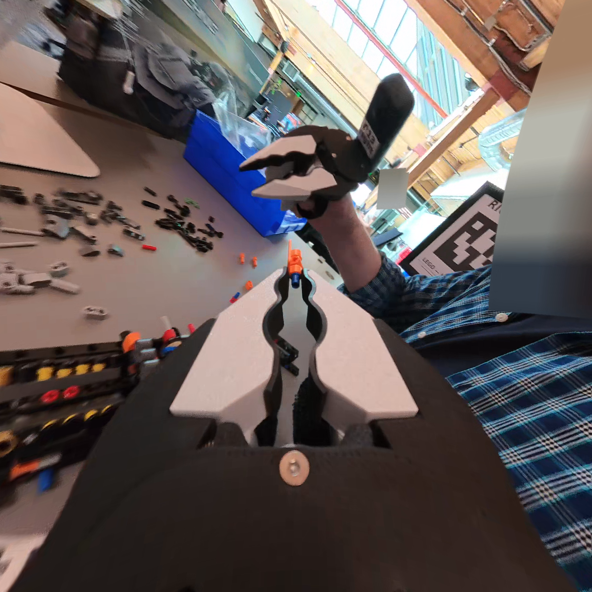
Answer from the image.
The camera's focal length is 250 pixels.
### From where this photo was taken, how far away is pixel (166, 352), in m? A rough figure will do. Tell me briefly.
Pixel (166, 352) sits about 0.20 metres away.

### How far does the camera sit from pixel (165, 340), in m? A rough figure will do. Tell me briefly.
About 0.21 metres.

### How far away from the viewer does pixel (328, 266) sit, in m? A rough figure will do. Tell me briefly.
It's about 0.77 metres away.

### Measure pixel (107, 111) to pixel (328, 266), straight line. Use m. A rough figure will do. Tell me briefly.
Approximately 0.61 metres.

